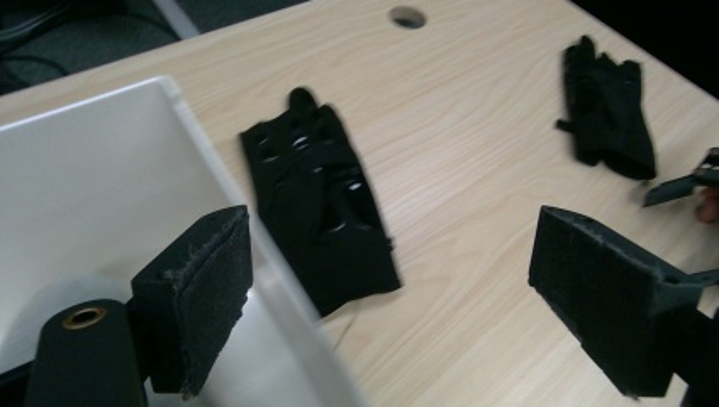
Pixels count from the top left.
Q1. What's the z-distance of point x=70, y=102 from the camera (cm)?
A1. 33.9 cm

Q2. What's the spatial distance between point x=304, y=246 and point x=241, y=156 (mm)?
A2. 113 mm

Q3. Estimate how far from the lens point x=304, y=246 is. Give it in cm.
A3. 27.9 cm

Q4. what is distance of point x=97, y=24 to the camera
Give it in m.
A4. 1.268 m

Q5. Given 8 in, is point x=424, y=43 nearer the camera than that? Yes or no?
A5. no

